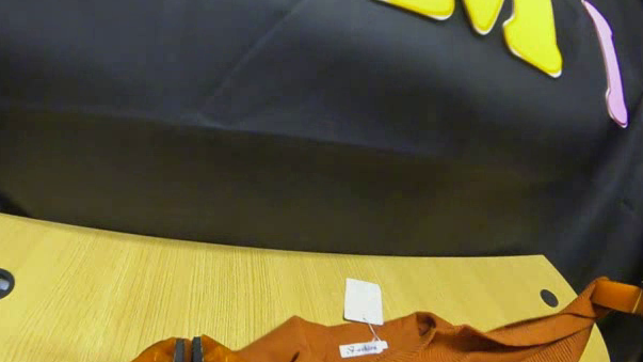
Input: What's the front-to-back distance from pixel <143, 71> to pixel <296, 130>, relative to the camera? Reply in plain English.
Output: Approximately 70 millimetres.
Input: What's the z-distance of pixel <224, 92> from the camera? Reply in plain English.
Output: The camera is 290 millimetres from pixel <224, 92>.
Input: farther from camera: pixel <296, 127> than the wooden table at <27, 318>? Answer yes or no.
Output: Yes.
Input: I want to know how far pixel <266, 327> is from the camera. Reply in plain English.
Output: Roughly 288 millimetres.
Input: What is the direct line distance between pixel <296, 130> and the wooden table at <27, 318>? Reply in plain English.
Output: Estimated: 321 millimetres.
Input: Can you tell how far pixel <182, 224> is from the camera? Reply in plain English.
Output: Looks like 352 millimetres.
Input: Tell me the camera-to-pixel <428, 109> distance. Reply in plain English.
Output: 357 millimetres from the camera.
